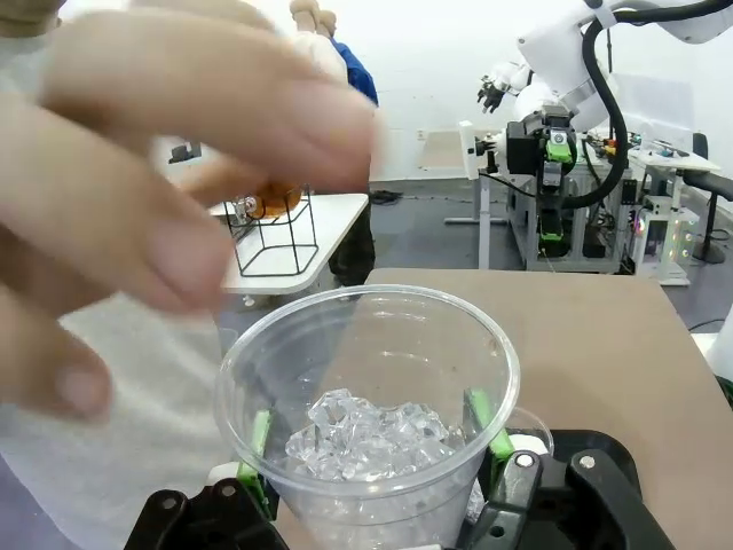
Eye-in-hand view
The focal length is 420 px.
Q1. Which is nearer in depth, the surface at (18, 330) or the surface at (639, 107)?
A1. The surface at (18, 330).

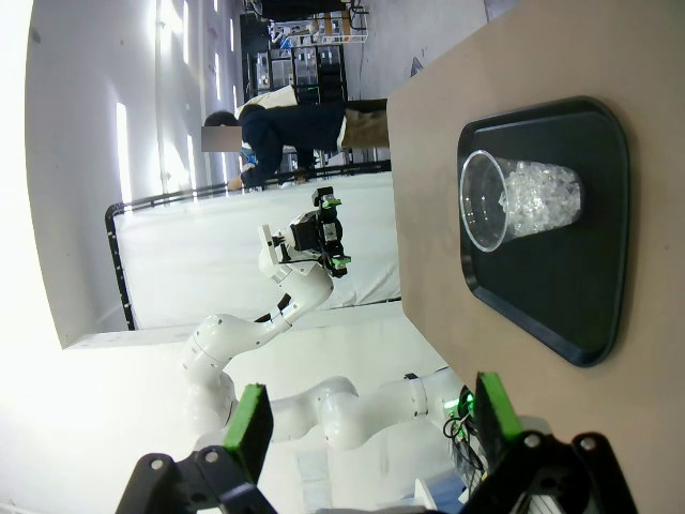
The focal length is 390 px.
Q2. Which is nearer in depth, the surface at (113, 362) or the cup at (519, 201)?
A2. The cup at (519, 201).

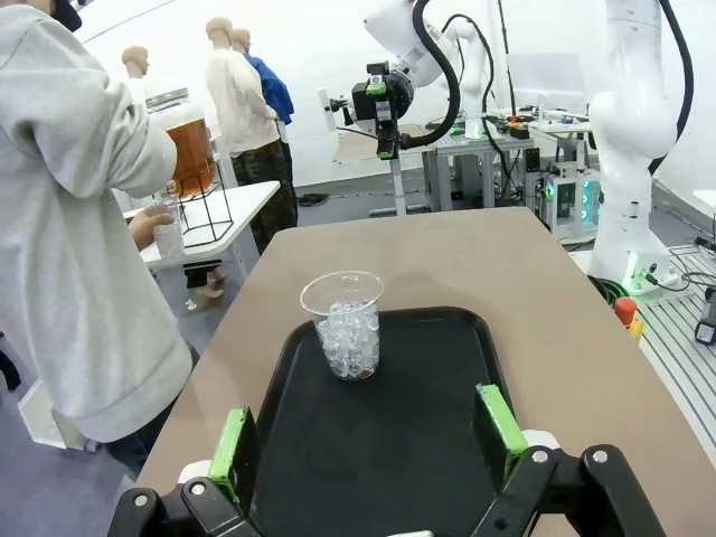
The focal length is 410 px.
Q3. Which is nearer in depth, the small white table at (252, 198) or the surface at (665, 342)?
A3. The surface at (665, 342).

